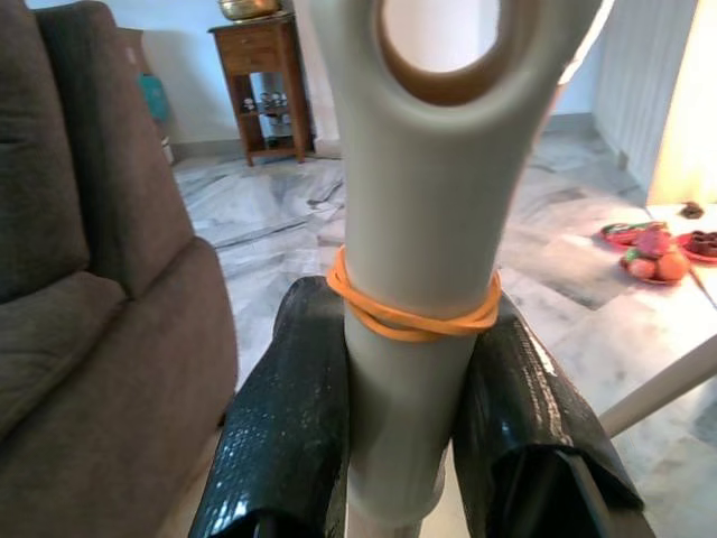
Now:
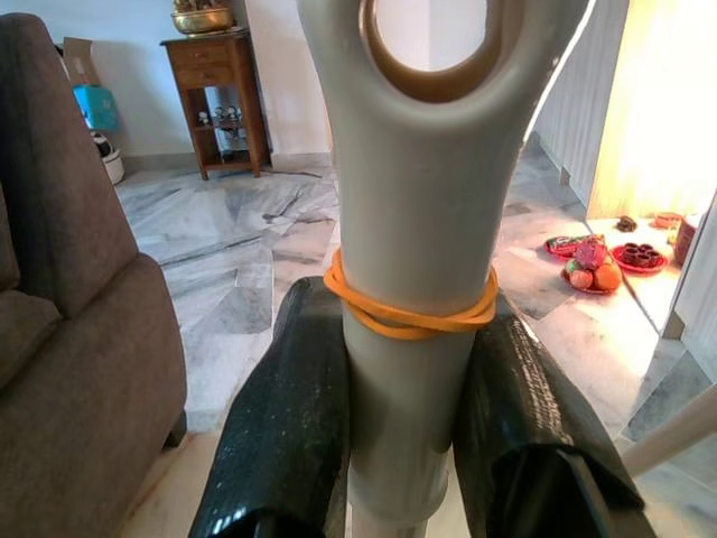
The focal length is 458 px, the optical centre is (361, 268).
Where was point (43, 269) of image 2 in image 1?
[108, 251]
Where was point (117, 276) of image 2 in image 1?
[176, 259]
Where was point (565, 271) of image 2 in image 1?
[623, 260]
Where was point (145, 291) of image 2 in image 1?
[202, 274]
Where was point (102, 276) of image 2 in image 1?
[162, 258]
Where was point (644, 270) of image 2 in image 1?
[712, 260]
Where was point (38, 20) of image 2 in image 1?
[105, 7]
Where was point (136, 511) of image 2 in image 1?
[192, 486]
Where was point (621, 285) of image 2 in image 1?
[686, 275]
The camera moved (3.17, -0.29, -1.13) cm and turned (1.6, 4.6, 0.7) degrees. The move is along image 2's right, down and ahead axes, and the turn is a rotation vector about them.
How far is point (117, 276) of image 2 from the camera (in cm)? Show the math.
Match in image 1: (176, 259)
Lens distortion: small
Without the rotation = (176, 259) rotated by (-1.6, -4.6, -0.7) degrees = (132, 274)
Disparity in x = 132 - 117 = 15 px
Pixels from centre = 132 - 361 = -229 px
Depth = (focal length * move right - pixels from centre * move ahead) / disparity = (458 * 3.17 - (-229) * (-1.13)) / 15 = (1451.86 - 258.77) / 15 = 1193.09 / 15 = 79.5 cm
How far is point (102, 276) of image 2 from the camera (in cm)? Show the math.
Match in image 1: (162, 258)
Lens distortion: small
Without the rotation = (162, 258) rotated by (-1.6, -4.6, -0.7) degrees = (117, 273)
Disparity in x = 117 - 102 = 15 px
Pixels from centre = 117 - 361 = -244 px
Depth = (focal length * move right - pixels from centre * move ahead) / disparity = (458 * 3.17 - (-244) * (-1.13)) / 15 = (1451.86 - 275.72) / 15 = 1176.14 / 15 = 78.4 cm
